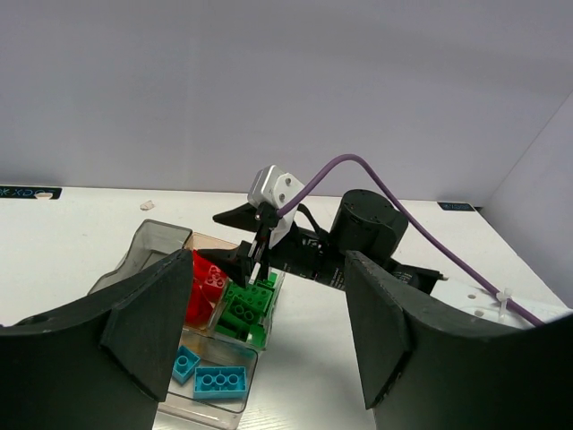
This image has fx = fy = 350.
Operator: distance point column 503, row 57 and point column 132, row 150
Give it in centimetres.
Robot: 73.6 centimetres
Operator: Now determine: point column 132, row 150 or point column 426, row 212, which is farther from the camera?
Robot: point column 426, row 212
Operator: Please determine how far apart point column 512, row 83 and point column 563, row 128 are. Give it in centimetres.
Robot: 18.7 centimetres
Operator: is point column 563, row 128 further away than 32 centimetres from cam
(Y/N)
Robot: Y
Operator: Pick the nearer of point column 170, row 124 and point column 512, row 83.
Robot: point column 170, row 124
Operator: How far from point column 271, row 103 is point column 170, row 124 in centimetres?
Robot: 18.6 centimetres
